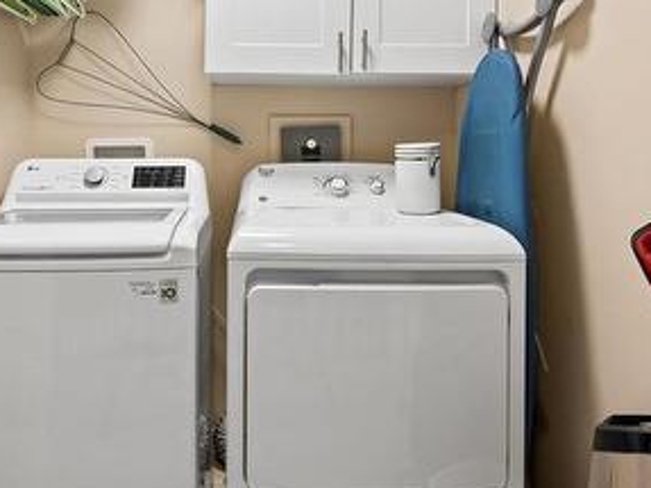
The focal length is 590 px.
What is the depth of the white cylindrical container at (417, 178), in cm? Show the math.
Opposite edges: (416, 142), (417, 215)
True size: about 20.4 cm
Size in the image = sqrt((417 - 416)^2 + (215 - 142)^2) = 73 px
Depth = focal length * true size / size in the image = 590 * 20.4 / 73 = 164.9 cm
